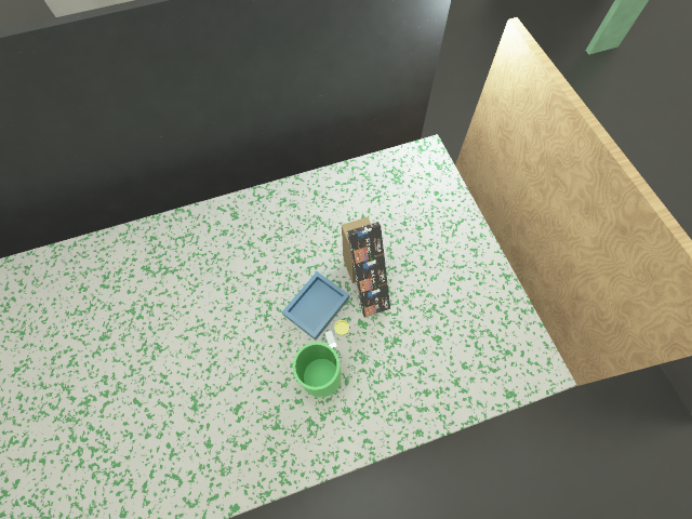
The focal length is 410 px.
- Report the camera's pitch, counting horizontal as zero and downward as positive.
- 65 deg
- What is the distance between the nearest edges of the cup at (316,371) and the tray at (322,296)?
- 0.035 m
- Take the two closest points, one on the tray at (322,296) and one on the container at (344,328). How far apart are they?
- 0.013 m
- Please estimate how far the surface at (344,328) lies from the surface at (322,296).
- 0.083 m
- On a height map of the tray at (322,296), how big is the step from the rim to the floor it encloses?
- 0.017 m
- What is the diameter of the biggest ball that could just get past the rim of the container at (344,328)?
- 0.028 m
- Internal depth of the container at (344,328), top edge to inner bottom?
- 0.009 m
